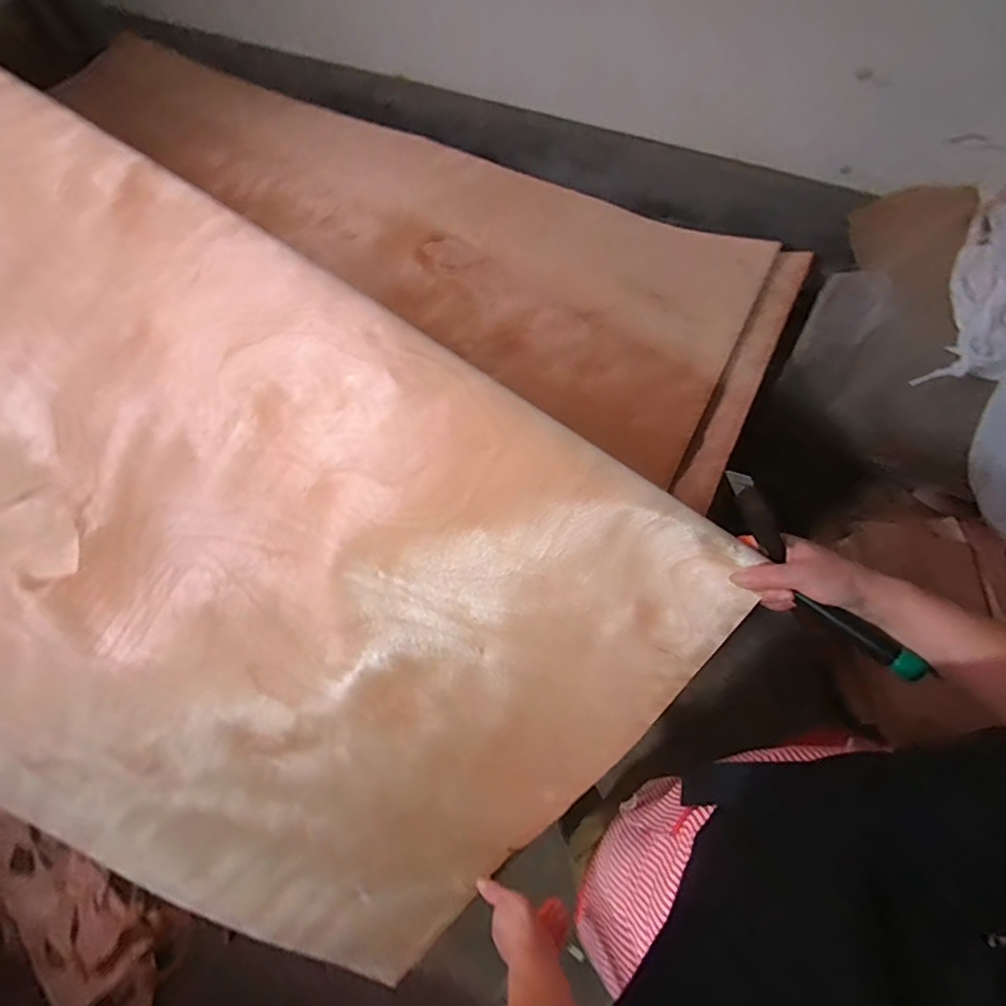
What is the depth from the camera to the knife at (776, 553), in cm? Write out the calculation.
Edge pixels: (724, 476), (919, 680)
Real size across the line of sight ≈ 23.0 cm
Size in the image = √((919 - 724)² + (680 - 476)²) = 282 px
Focal length ≈ 540 px
Distance from the camera = focal length · real size / size in the image = 540 · 23.0 / 282 = 44.0 cm
